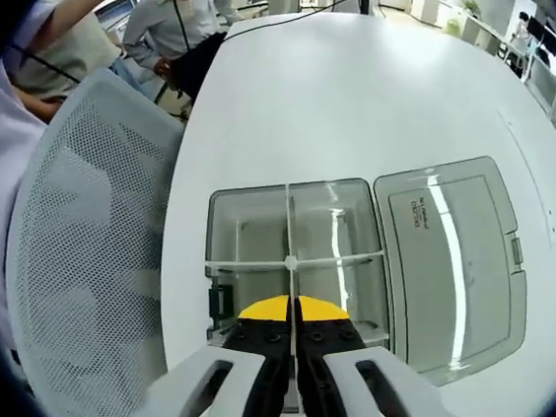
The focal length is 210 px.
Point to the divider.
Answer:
[290, 231]

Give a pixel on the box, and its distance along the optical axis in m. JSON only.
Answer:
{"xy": [219, 250], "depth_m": 0.149}

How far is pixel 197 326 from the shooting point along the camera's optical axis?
15.5cm

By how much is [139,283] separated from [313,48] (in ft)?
1.478

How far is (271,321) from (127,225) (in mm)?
203

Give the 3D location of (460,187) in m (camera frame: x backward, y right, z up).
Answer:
(-0.110, 0.136, 0.015)

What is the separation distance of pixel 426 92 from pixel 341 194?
266 mm

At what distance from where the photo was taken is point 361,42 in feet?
0.978

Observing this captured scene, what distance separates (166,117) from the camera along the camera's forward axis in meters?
0.233

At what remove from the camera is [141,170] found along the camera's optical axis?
0.211 meters

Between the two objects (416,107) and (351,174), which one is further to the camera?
(416,107)

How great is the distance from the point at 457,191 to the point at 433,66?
365mm

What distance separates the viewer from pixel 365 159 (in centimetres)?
19.3

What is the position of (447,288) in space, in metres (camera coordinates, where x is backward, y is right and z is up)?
(-0.094, 0.108, -0.053)

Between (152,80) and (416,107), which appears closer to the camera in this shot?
(416,107)

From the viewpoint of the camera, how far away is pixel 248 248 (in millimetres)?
175

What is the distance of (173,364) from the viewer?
0.141 meters

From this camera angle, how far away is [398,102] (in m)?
0.221

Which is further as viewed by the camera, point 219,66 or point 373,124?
point 219,66
